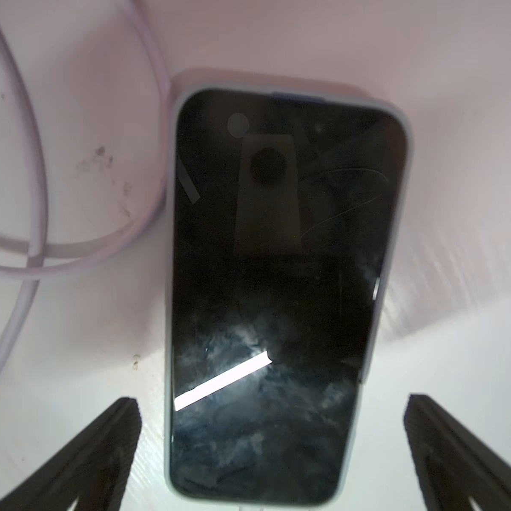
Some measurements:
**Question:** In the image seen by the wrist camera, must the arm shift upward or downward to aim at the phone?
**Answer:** up

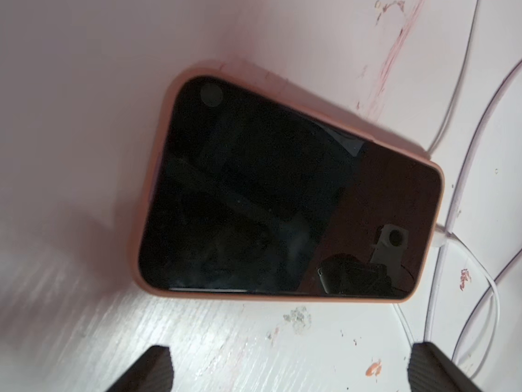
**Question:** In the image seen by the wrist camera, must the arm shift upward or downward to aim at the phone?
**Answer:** up

